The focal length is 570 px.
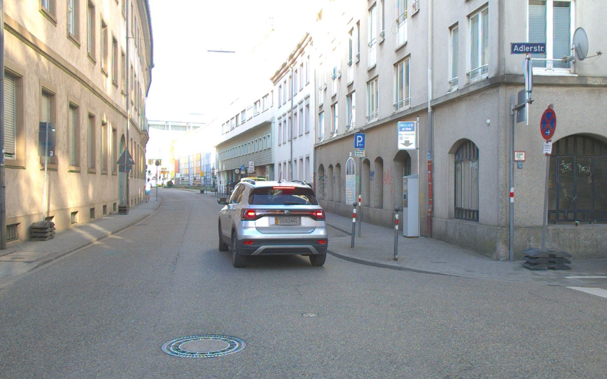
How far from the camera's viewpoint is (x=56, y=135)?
17346 millimetres

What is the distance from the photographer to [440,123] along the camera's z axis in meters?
15.2

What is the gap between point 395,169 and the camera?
18.8 m

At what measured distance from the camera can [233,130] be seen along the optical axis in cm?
6985

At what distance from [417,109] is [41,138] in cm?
1040

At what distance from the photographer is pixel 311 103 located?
3391cm

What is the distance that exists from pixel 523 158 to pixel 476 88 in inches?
76.3

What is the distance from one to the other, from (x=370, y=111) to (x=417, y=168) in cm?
598

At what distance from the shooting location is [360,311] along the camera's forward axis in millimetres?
6609

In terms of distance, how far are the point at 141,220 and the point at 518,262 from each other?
1728 cm

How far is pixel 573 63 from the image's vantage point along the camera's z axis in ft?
39.0

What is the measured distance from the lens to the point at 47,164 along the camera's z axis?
53.2ft

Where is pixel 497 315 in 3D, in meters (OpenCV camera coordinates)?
(2.20, 1.37, 6.41)

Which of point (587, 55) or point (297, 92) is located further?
point (297, 92)

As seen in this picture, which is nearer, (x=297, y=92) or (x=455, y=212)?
(x=455, y=212)

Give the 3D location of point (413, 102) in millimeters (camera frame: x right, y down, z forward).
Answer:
(3289, -2493, 16899)

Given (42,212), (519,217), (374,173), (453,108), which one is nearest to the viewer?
(519,217)

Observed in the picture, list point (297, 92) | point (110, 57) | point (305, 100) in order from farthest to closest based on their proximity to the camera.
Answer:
point (297, 92) → point (305, 100) → point (110, 57)

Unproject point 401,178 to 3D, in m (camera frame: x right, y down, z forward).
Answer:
(3.27, -0.34, 18.78)

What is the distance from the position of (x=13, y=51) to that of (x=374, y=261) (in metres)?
9.91

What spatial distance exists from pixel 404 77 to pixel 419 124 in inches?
111

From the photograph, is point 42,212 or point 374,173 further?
point 374,173

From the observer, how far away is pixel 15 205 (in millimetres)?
13866
